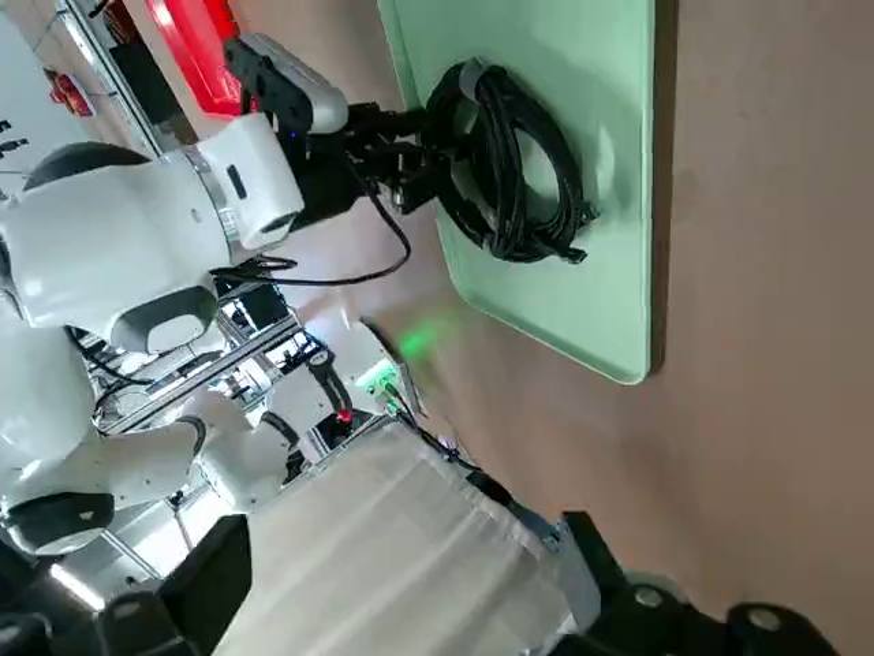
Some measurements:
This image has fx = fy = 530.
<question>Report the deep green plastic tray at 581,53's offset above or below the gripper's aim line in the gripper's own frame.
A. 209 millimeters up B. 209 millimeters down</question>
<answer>A. 209 millimeters up</answer>
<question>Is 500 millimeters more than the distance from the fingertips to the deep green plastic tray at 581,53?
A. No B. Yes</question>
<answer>B. Yes</answer>
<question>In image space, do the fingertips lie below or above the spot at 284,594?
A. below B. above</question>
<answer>B. above</answer>
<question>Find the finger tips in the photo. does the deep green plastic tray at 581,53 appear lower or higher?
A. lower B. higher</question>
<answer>B. higher</answer>
